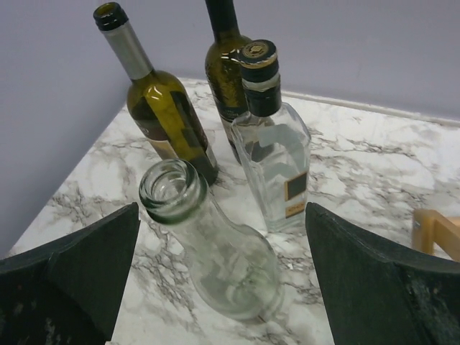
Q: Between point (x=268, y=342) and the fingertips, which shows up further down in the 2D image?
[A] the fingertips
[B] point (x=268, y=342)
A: B
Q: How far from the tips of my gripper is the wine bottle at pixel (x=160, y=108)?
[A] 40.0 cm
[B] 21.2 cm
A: B
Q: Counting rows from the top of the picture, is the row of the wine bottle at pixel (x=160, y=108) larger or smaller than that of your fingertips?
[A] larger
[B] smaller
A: B
